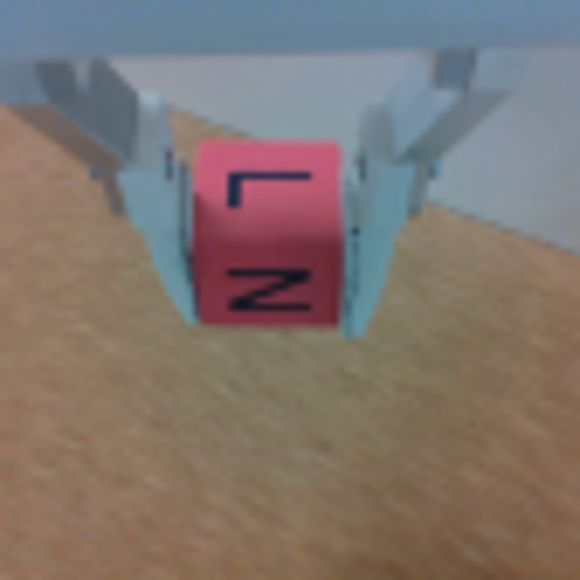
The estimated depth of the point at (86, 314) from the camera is 43.5 centimeters.
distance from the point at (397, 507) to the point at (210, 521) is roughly 9.6 centimeters
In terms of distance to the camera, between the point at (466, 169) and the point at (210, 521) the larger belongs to the point at (466, 169).
